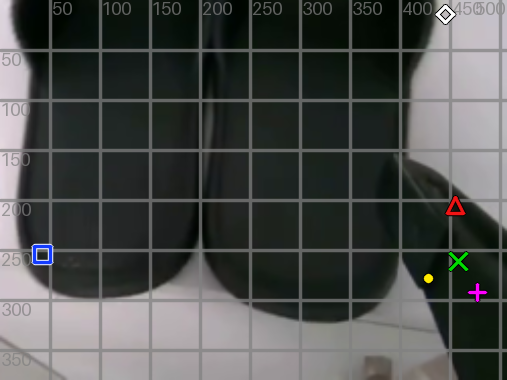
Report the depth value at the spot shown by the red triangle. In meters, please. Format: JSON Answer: {"result_m": 0.110}
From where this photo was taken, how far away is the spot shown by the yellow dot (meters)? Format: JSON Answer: {"result_m": 0.113}
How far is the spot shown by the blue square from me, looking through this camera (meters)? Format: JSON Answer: {"result_m": 0.196}
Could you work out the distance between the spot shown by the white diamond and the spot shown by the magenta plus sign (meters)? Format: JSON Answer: {"result_m": 0.253}
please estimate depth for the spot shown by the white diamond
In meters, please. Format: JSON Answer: {"result_m": 0.312}
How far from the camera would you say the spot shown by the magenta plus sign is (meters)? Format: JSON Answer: {"result_m": 0.096}
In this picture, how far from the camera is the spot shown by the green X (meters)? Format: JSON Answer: {"result_m": 0.102}
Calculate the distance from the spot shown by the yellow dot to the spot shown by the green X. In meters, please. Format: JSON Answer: {"result_m": 0.012}
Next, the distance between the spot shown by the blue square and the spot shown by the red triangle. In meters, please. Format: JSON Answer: {"result_m": 0.152}
